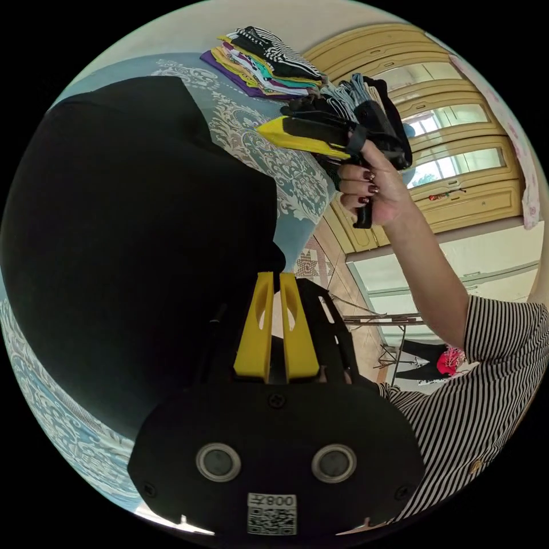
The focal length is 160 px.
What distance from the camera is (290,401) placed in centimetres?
4.6

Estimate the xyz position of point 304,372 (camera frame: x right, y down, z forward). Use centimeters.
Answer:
(1.2, 3.9, 6.2)

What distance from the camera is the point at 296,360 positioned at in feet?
0.217

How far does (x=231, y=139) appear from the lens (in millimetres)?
252

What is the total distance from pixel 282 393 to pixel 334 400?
0.74 inches

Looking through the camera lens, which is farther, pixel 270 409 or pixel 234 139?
pixel 234 139

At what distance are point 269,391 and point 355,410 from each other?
3.2 cm

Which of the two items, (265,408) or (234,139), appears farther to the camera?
(234,139)

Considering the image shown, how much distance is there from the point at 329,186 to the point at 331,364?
612mm

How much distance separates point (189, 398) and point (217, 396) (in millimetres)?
12

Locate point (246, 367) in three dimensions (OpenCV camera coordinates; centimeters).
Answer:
(-1.3, 3.8, 6.3)

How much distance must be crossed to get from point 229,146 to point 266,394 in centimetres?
37.0

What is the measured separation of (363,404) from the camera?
4.3cm

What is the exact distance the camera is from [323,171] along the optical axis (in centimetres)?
52.2

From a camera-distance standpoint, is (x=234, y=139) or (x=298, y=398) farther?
(x=234, y=139)

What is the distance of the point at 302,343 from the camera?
0.073 m

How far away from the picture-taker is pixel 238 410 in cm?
4.3

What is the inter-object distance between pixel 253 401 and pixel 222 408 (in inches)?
0.44

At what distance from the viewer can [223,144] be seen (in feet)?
0.778

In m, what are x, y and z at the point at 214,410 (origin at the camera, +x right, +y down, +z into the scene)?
(-0.021, 0.045, 0.042)

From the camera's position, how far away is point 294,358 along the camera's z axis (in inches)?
2.63
